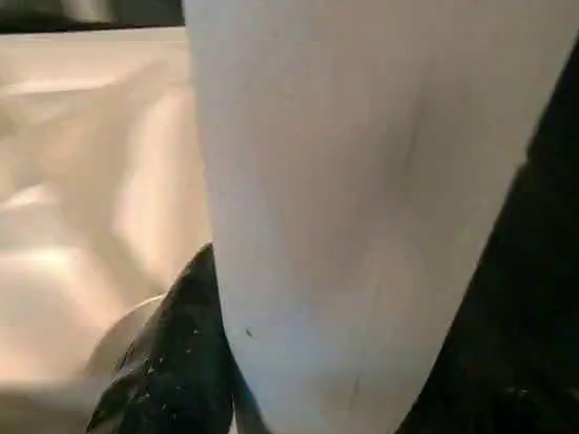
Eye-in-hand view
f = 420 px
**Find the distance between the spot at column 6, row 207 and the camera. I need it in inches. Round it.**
about 10 inches

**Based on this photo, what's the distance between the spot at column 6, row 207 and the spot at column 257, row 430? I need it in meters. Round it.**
about 0.24 meters

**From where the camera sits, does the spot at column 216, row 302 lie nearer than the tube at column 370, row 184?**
no

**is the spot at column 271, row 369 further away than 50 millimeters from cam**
yes

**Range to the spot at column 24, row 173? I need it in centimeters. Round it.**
about 27 centimeters

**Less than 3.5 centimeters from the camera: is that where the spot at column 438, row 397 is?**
no

